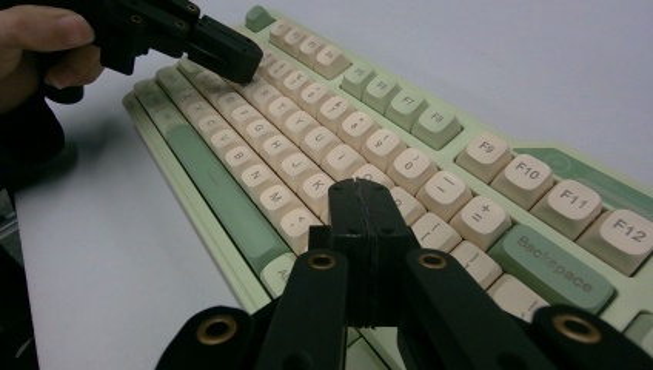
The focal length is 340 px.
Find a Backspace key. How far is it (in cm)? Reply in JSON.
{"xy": [550, 265], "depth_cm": 11.5}
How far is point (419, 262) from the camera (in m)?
0.067
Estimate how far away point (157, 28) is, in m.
0.177
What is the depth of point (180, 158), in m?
0.192
